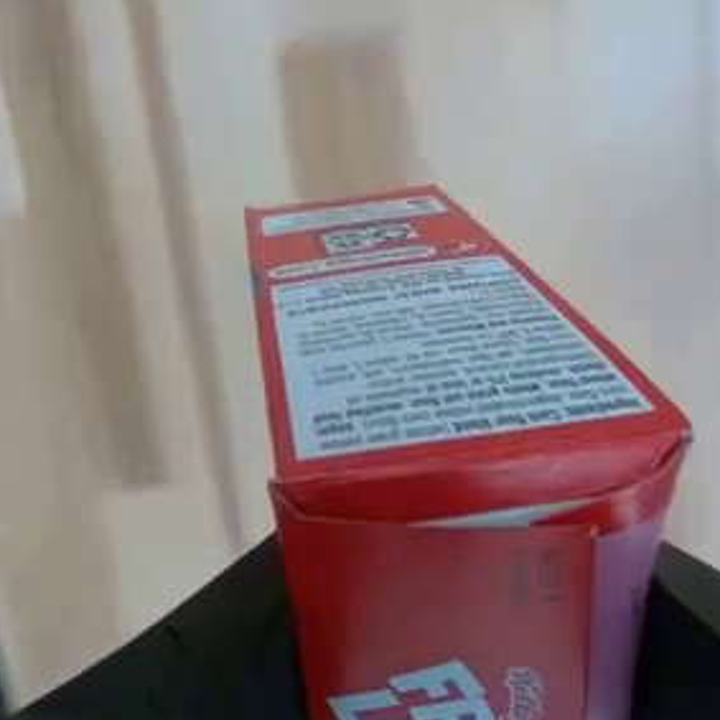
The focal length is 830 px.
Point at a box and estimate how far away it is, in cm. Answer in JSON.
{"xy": [477, 436], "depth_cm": 7.8}
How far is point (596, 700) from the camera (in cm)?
8.5
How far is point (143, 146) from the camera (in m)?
0.260
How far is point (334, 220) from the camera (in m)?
0.147
